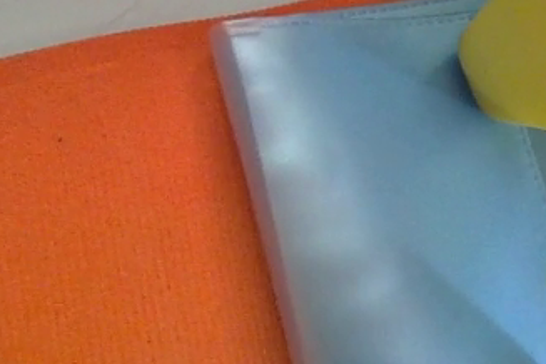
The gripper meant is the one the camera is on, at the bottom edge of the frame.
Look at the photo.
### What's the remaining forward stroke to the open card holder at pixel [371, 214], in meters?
About 0.022 metres, forward only.

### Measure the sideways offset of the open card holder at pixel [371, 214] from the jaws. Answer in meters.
0.020 metres to the right or so.

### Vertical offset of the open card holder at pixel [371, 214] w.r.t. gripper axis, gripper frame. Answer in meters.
0.010 metres up in the tool frame.

